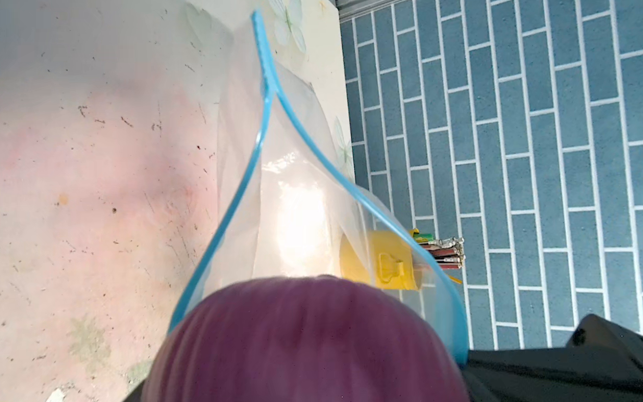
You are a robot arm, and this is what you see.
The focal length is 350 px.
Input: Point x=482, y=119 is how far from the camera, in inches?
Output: About 25 in
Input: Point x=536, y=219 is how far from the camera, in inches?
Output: About 25 in
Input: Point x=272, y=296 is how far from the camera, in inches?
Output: About 3 in
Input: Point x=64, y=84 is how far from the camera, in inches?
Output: About 8 in
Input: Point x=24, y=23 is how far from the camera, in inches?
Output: About 7 in
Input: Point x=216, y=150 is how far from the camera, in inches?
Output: About 13 in
